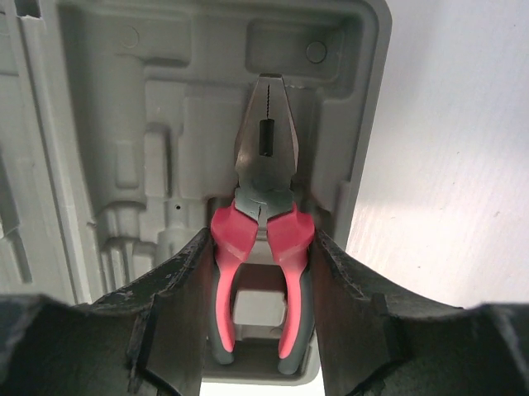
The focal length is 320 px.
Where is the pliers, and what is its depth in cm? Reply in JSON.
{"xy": [267, 139], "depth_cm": 12.3}
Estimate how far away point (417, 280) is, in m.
0.189
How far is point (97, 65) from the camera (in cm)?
12.8
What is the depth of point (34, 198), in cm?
15.3
